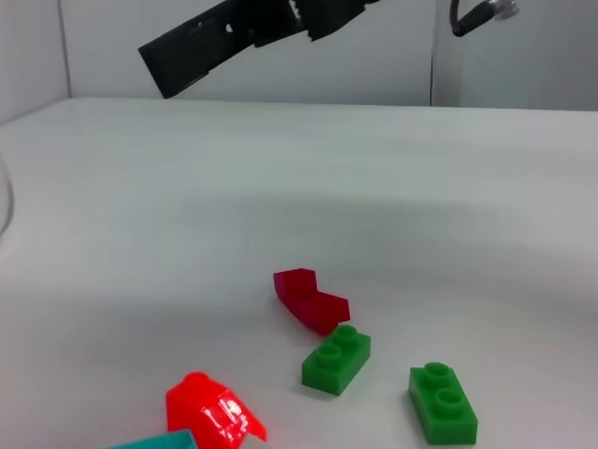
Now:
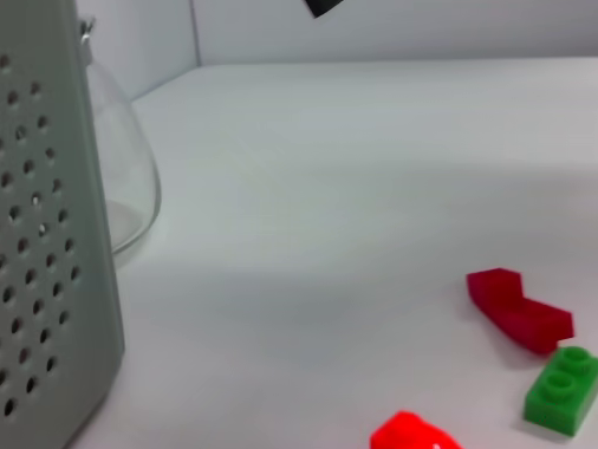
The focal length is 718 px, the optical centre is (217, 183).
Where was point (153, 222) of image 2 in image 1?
[3, 233]
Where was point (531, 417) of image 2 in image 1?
[307, 382]
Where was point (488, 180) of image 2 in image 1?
[309, 201]
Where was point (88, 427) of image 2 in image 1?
out of view
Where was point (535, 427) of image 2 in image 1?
[310, 389]
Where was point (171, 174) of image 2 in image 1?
[28, 192]
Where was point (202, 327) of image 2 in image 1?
[40, 322]
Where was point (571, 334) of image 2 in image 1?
[347, 318]
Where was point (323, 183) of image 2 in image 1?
[168, 202]
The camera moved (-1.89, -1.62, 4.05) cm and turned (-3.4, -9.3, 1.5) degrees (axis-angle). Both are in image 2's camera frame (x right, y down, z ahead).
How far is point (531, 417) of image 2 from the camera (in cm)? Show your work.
Match in image 1: (307, 382)
Lens distortion: small
With the camera's turn undone = (307, 382) rotated by (3.4, 9.3, -1.5) degrees = (431, 339)
Parallax in x = 431 - 531 = -100 px
Pixels from centre = 431 - 217 = 214 px
Depth = (focal length * move right - pixels from centre * move ahead) / parallax = (718 * (-1.89) - 214 * 4.05) / (-100) = (-1357.02 - 866.7) / (-100) = -2223.72 / (-100) = 22.2 cm
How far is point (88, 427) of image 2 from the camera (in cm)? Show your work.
Match in image 1: out of view, so can't triangulate
Estimated depth: about 25.4 cm
